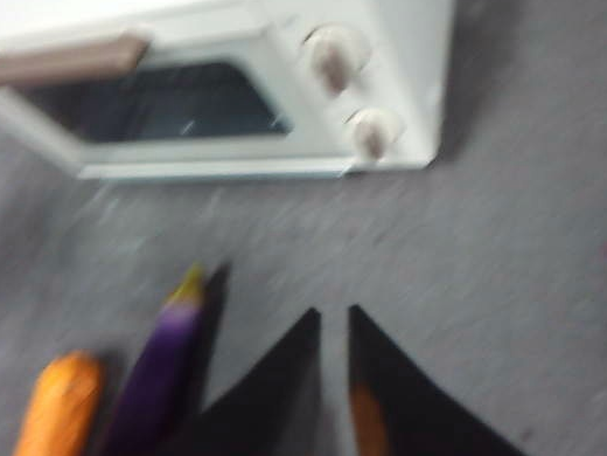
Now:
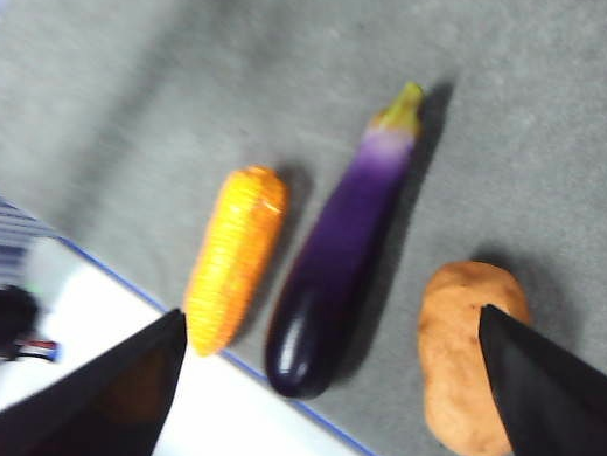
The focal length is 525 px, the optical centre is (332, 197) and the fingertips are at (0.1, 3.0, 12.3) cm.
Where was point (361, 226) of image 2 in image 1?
[161, 381]
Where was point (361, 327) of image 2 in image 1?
out of view
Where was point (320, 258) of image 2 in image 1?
[128, 415]
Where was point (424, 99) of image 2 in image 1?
[207, 277]
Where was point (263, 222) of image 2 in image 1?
[77, 401]
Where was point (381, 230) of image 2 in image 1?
[180, 383]
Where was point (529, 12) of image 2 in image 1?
[271, 212]
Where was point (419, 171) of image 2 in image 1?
[212, 331]
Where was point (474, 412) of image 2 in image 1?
out of view
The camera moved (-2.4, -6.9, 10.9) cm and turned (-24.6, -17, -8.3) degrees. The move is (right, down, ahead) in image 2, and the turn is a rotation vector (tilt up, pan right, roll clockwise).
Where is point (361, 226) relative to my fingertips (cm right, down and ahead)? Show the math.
Same point in image 1: (161, 381)
Lens distortion: small
With the camera's turn undone = (161, 381) rotated by (24.6, 17, 8.3) degrees = (321, 131)
Shift in y = 131 - 226 = -95 px
Pixels from centre = 131 - 197 = -66 px
Depth = (focal length * move down - pixels from centre * move ahead) / shift = (525 * (-6.9) - (-66) * 10.9) / (-95) = (-3622.5 - (-719.4)) / (-95) = -2903.1 / (-95) = 30.6 cm
Right of the camera = (x - centre x) * depth / focal length = (361 - 332) * 30.6 / 525 = 1.7 cm
Down from the camera = (y - centre y) * depth / focal length = (226 - 197) * 30.6 / 525 = 1.7 cm
From the fingertips = (right, down, depth) - fingertips = (1.7, 1.7, 30.6) - (0.1, 3.0, 12.3) = (1.6, -1.3, 18.3) cm
Between the fingers? no
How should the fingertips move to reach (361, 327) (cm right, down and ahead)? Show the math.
Same point in image 1: out of view, so can't triangulate
Depth by eye: about 33.4 cm
Right of the camera = (x - centre x) * depth / focal length = (361 - 332) * 33.4 / 525 = 1.8 cm
Down from the camera = (y - centre y) * depth / focal length = (327 - 197) * 33.4 / 525 = 8.3 cm
From the fingertips = (right, down, depth) - fingertips = (1.8, 8.3, 33.4) - (0.1, 3.0, 12.3) = (1.7, 5.3, 21.1) cm
Between the fingers? no
